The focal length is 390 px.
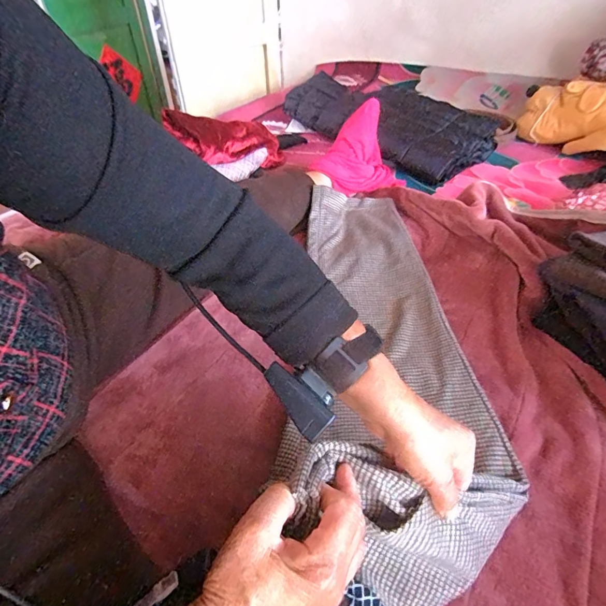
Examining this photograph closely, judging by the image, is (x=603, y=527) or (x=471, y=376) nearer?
(x=603, y=527)

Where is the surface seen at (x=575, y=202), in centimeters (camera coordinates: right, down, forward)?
(49.2, -18.1, 71.0)

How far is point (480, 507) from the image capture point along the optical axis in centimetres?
36.6

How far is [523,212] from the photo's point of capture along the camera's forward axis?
769 mm

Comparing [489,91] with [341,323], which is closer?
[341,323]

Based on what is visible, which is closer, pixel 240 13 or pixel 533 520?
pixel 533 520

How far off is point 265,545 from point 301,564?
0.03 meters

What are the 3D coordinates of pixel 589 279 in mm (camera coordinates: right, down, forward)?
(374, -30, 513)

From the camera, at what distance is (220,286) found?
0.31 metres

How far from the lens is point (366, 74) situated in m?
1.54

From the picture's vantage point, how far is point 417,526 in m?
0.33

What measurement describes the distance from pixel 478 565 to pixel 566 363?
31.2cm

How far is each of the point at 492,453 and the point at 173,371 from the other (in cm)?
42.3

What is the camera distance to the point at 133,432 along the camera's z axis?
49.8 centimetres

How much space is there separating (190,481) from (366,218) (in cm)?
57.2

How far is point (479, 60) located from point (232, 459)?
1517mm

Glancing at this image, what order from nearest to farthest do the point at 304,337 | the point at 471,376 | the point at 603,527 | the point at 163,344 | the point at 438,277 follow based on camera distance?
the point at 304,337 < the point at 603,527 < the point at 471,376 < the point at 163,344 < the point at 438,277

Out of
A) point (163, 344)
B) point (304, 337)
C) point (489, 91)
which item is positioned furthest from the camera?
point (489, 91)

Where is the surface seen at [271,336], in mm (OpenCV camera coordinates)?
(-27, 28, 329)

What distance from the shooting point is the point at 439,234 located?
747 mm

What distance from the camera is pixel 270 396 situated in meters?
0.54

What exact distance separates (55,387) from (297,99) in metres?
1.15

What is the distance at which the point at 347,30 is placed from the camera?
5.115 ft
